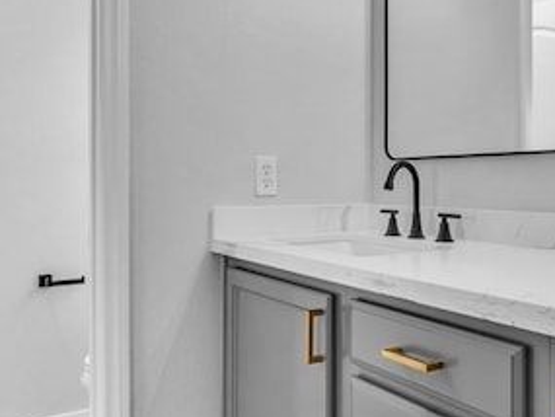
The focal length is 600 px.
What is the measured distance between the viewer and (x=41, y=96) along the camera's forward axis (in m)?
2.38

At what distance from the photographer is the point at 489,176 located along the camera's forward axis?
1.61 metres

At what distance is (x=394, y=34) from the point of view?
1845mm

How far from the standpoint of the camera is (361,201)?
1922 mm

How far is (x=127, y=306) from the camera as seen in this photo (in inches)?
59.9

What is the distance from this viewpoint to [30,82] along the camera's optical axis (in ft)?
7.72

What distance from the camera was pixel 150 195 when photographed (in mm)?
1565

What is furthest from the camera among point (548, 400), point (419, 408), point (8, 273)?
point (8, 273)

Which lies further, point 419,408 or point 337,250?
point 337,250

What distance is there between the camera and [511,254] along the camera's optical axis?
1.36 metres

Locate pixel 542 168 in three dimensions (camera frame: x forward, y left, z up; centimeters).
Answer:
(148, -66, 10)

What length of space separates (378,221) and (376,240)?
21cm

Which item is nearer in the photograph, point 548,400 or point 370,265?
point 548,400

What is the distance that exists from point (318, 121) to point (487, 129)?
0.50m

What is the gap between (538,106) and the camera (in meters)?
1.46

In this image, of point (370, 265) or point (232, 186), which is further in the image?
point (232, 186)

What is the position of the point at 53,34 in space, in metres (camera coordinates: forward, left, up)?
(2.40, 0.89, 0.70)

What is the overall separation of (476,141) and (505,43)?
0.27 meters

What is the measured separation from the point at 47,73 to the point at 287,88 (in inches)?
45.2

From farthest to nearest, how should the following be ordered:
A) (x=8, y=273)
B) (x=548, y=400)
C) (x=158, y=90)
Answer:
(x=8, y=273)
(x=158, y=90)
(x=548, y=400)

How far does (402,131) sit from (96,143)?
0.90 m

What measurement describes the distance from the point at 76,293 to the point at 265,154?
1212 millimetres

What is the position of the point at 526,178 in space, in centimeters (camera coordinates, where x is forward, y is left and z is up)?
(152, -64, 8)
